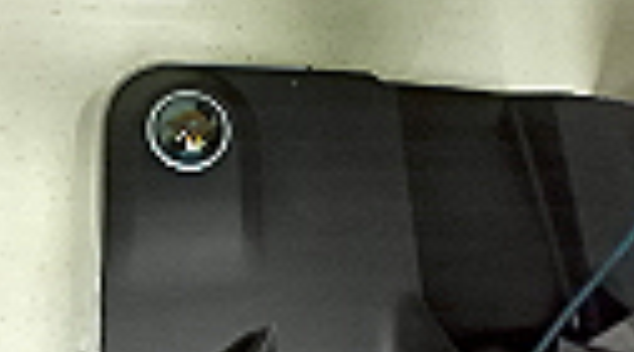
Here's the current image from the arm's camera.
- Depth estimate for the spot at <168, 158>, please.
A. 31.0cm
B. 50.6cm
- A
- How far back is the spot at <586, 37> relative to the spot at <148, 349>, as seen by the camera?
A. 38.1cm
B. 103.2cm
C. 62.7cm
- C
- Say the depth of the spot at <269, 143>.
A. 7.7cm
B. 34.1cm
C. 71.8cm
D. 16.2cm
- B
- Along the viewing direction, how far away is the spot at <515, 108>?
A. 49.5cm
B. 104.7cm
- A
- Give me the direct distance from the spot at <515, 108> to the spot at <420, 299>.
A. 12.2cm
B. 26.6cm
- B
